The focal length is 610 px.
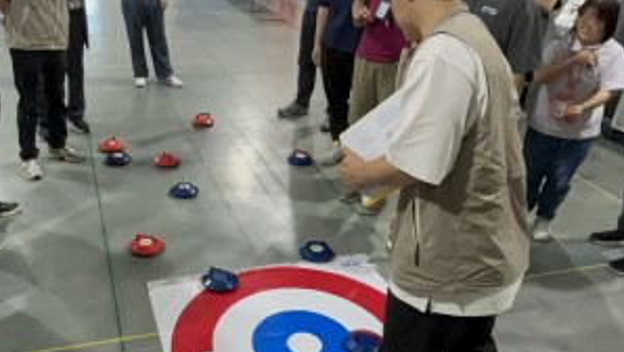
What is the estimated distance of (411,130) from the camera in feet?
4.81

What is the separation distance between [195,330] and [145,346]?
0.24 m

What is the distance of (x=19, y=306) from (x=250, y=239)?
133 cm

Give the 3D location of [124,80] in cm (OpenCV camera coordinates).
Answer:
(-199, -101, 620)

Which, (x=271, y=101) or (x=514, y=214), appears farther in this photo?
(x=271, y=101)

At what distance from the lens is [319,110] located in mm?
5766

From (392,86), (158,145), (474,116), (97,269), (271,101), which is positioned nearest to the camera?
(474,116)

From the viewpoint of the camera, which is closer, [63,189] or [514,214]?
[514,214]

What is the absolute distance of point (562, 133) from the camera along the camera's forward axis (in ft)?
11.5

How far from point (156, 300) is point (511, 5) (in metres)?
2.12

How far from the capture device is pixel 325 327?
9.30 ft

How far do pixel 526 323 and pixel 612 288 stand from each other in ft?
2.22

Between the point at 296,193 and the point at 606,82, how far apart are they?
1.88 meters

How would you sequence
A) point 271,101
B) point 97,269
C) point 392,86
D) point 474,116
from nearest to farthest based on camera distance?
point 474,116 < point 97,269 < point 392,86 < point 271,101

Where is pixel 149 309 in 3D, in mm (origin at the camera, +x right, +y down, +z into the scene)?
(-783, 638, 2817)

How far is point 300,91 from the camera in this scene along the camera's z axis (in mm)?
5486

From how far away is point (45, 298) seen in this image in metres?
2.80

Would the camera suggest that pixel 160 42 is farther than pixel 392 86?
Yes

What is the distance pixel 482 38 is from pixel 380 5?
2.12 metres

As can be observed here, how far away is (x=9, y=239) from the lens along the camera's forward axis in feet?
10.7

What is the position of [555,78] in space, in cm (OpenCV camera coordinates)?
(127, -52, 346)

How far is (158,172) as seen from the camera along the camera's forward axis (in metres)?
4.25

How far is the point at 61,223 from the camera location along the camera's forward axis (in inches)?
137
